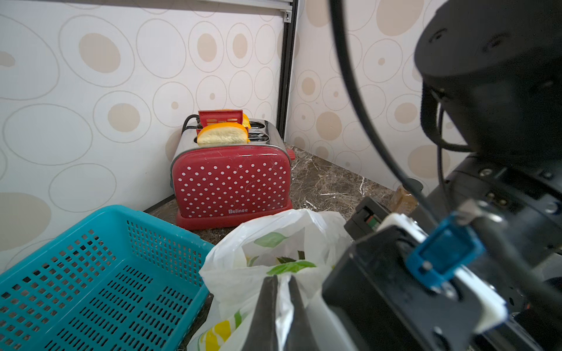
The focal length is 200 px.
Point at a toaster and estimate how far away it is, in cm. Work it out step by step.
Position in the image: (231, 182)
Opposite edges: (170, 170), (290, 170)
Span in pixels = 290 − 170 = 120 px
Real span ≈ 23.7 cm
Distance = focal length × real span ÷ span in pixels = 200 × 23.7 ÷ 120 = 39.5 cm
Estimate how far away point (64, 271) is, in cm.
31.2
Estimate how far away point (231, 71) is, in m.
0.583
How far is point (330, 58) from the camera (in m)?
0.656
